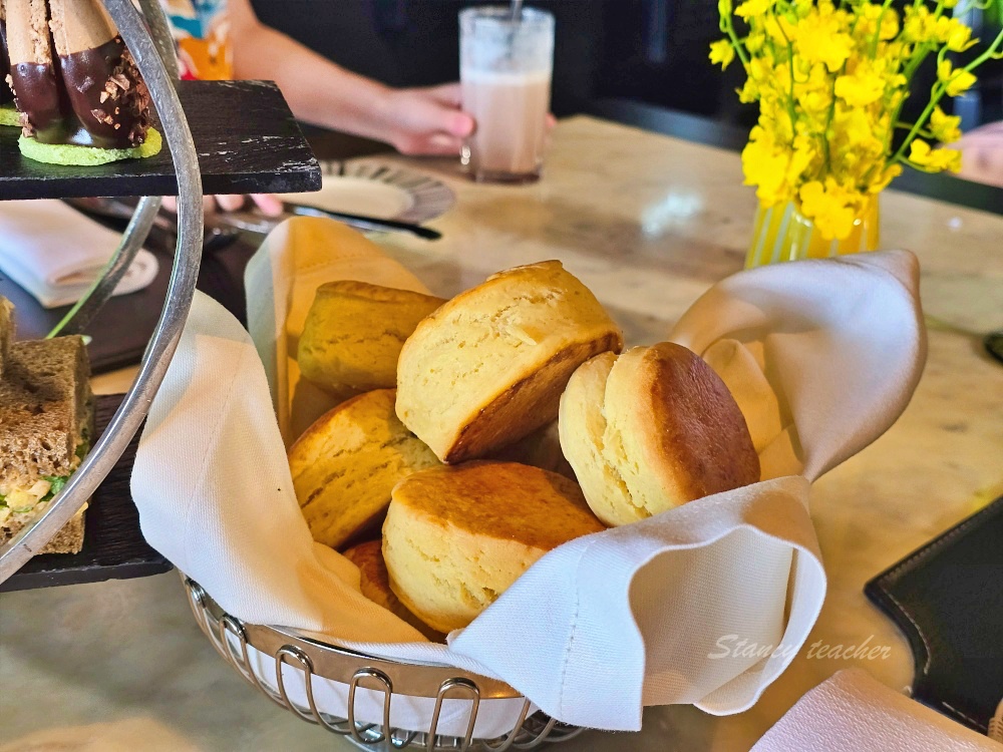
Calculate the distance from the surface at (780, 156) to the white plate near (377, 192).
12.5 in
In three-dimensional space, how far apart are the glass of milky drink near (506, 90) and the surface at (505, 296)?
19.1 in
What's the distance to the cutlery on plate near (349, 220) from the camera position?
30.0 in
The white plate near (377, 192) and the surface at (374, 459): which one is nearer to the camera?
The surface at (374, 459)
How far from the surface at (150, 152) is the cutlery on plate near (349, 220)?
12.5 in
